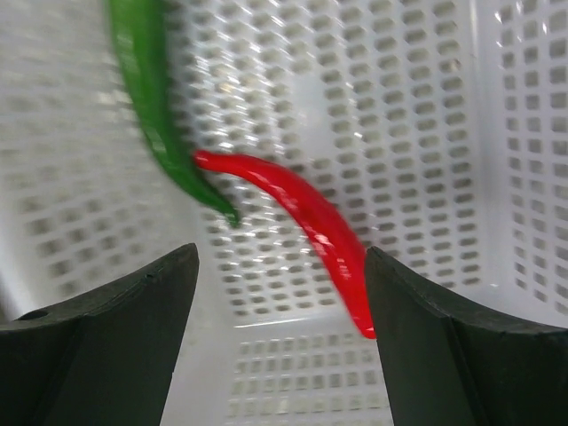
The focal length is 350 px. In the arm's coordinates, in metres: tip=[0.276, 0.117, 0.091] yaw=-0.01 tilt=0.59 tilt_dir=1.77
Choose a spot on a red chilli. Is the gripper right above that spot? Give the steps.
Red chilli: at (335, 244)
Going straight down, the gripper lands at: (295, 215)
Gap right in the picture ≈ 0.023 m
Gap up in the picture ≈ -0.016 m
Picture right, in the arm's axes = (cos(yaw), sin(yaw)) = (cos(-0.01), sin(-0.01)) = (1.000, -0.010)
Picture up, in the arm's axes = (-sin(yaw), cos(yaw)) = (0.010, 1.000)
Move = gap right × picture right + gap up × picture up = 0.023 × (1.000, -0.010) + (-0.016) × (0.010, 1.000) = (0.023, -0.016) m
Goal = tip + move = (0.276, 0.117) + (0.023, -0.016) = (0.299, 0.101) m
Length of the move = √(0.023² + (-0.016)²) = 0.028 m
Lined up (within 0.02 m)? 0.028 ≥ 0.02, so no
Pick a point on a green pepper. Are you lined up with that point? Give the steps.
Green pepper: at (137, 19)
Going straight down, the gripper lands at: (295, 215)
Gap right in the picture ≈ -0.080 m
Gap up in the picture ≈ 0.102 m
Picture right, in the arm's axes = (cos(yaw), sin(yaw)) = (cos(-0.01), sin(-0.01)) = (1.000, -0.010)
Picture up, in the arm's axes = (-sin(yaw), cos(yaw)) = (0.010, 1.000)
Move = gap right × picture right + gap up × picture up = -0.080 × (1.000, -0.010) + 0.102 × (0.010, 1.000) = (-0.079, 0.103) m
Goal = tip + move = (0.276, 0.117) + (-0.079, 0.103) = (0.197, 0.220) m
Length of the move = √((-0.079)² + 0.103²) = 0.130 m
Lined up (within 0.02 m)? 0.130 ≥ 0.02, so no
